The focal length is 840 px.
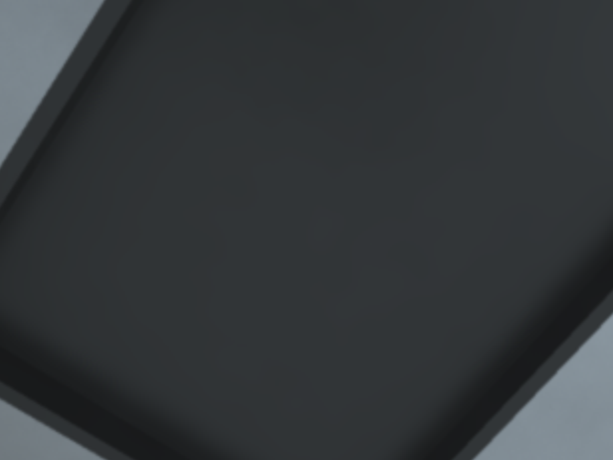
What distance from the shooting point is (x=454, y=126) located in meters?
0.282

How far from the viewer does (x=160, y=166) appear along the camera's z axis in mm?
294

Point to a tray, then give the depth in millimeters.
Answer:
(393,128), 284 millimeters

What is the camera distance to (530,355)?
301mm

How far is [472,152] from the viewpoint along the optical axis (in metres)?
0.285

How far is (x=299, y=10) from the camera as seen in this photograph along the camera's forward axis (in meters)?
0.274

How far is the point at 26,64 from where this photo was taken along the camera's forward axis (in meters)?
0.289

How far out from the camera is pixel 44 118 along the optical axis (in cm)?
27.3

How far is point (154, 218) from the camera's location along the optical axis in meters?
0.300
